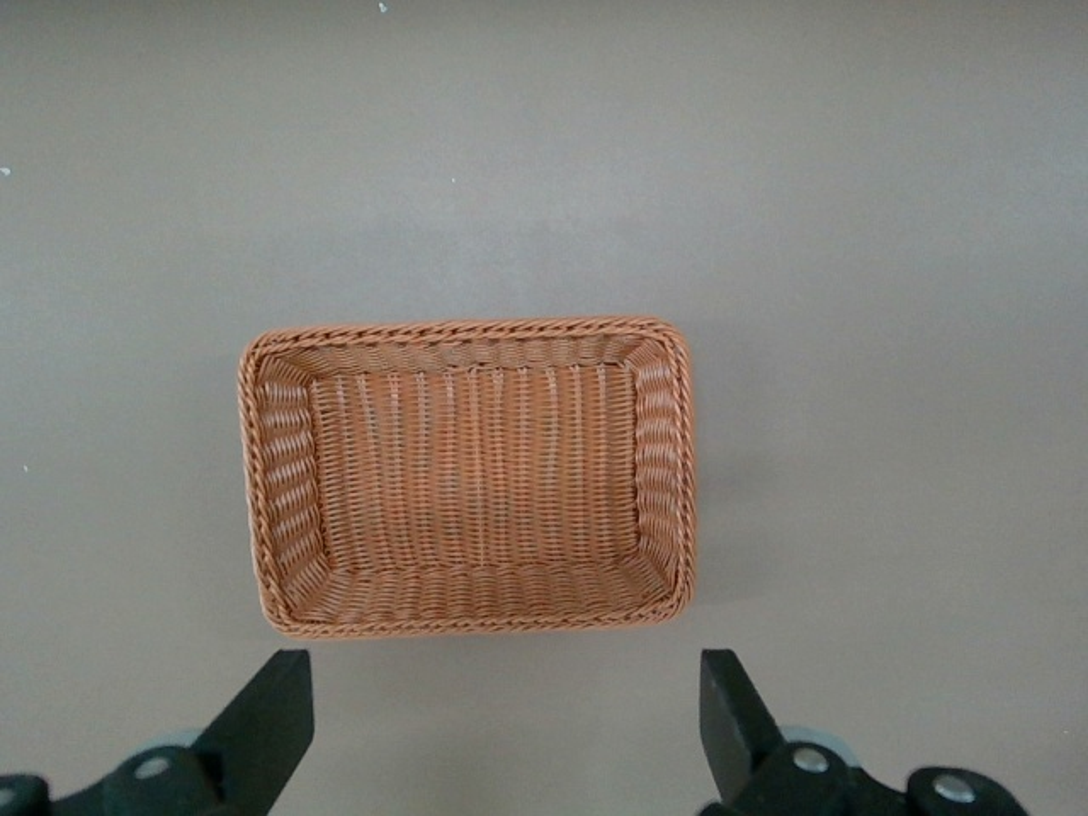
Q1. Any idea how wide the brown basket is in metres? Number only.
A1. 0.241

Q2. Longest visible extent of the brown basket in metres? Number only.
A2. 0.338

Q3. how far away is the brown basket from the camera in this shot
Answer in metres. Number only.
A3. 0.565

